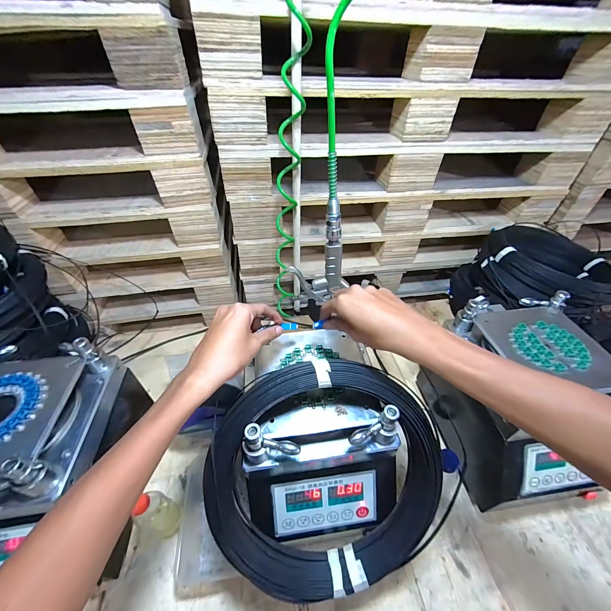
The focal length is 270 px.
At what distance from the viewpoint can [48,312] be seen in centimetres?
68.6

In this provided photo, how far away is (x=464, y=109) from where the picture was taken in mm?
935

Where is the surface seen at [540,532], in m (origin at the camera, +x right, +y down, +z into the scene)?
(0.423, 0.409, 0.495)

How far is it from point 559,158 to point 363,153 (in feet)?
1.913

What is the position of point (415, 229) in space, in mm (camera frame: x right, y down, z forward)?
(335, -233, 839)

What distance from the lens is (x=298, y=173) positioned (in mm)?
636

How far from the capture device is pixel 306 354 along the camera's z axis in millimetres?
445

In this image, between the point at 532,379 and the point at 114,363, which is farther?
the point at 114,363

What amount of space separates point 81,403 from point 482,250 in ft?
3.351

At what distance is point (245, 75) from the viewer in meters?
0.559

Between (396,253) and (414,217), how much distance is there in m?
0.124

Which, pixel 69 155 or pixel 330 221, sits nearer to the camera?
pixel 330 221

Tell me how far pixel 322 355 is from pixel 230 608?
1.363ft

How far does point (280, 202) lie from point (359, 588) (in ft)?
2.506

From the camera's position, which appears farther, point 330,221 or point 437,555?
point 437,555

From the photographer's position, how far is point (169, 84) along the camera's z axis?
0.554 meters

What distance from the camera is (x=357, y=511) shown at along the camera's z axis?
1.359ft

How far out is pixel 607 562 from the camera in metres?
0.467

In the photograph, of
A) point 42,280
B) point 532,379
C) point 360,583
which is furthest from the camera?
point 42,280

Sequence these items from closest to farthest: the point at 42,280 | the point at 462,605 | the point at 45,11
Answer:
the point at 462,605
the point at 45,11
the point at 42,280

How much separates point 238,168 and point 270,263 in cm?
28.0

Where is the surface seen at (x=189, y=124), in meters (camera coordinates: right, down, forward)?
(-0.255, -0.400, 0.607)

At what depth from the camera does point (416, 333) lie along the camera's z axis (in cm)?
29.6
